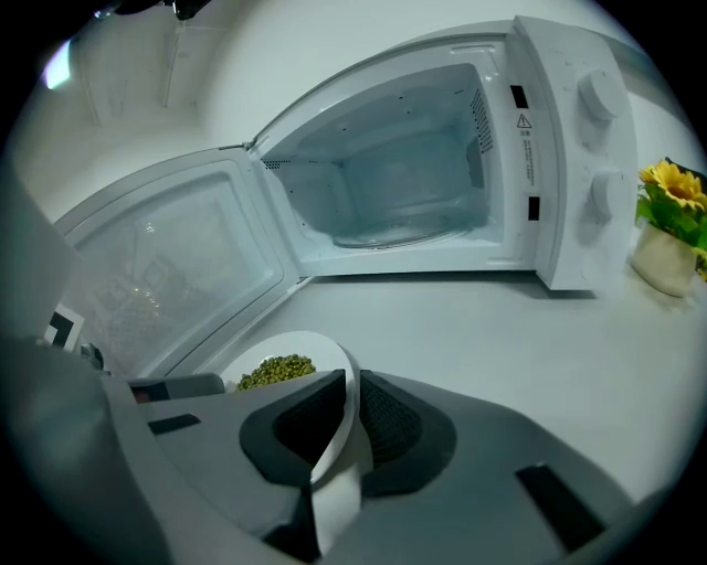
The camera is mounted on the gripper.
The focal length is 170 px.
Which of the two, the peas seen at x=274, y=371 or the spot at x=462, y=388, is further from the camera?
The peas seen at x=274, y=371.
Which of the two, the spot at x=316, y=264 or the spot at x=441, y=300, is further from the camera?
The spot at x=316, y=264.
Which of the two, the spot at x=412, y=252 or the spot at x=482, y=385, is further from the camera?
The spot at x=412, y=252.
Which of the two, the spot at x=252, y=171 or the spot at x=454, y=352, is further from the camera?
The spot at x=252, y=171.
